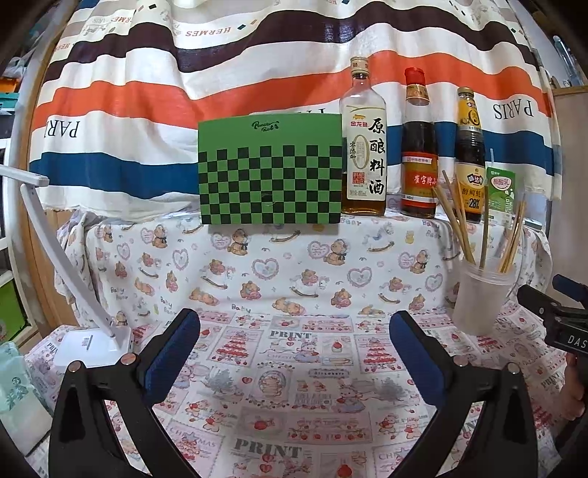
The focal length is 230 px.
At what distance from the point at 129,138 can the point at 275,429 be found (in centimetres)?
43.1

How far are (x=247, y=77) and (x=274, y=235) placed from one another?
9.71 inches

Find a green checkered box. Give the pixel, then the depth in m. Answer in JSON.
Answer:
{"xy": [270, 169], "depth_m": 0.248}

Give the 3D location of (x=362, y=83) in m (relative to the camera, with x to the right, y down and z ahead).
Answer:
(0.106, -0.246, 0.266)

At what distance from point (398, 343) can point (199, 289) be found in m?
0.300

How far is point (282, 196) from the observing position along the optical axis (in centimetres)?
25.9

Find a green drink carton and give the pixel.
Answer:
[501,191]

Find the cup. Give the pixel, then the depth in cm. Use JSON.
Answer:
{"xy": [480, 300], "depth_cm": 22.2}

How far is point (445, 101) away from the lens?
26.5 centimetres

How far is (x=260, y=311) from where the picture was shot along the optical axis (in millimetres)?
332

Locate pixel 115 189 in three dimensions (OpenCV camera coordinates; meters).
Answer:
(-0.286, -0.090, 0.274)

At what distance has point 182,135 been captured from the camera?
29.2cm

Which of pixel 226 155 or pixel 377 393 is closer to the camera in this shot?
pixel 377 393

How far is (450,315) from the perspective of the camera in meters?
0.293

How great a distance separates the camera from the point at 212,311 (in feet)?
1.092

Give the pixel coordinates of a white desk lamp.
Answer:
(88,338)

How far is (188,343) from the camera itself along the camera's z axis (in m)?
0.090

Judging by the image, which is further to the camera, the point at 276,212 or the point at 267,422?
the point at 276,212

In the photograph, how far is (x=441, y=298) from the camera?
0.317 meters

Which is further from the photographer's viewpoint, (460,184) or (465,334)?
(460,184)

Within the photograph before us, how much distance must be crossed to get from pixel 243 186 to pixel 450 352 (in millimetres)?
336
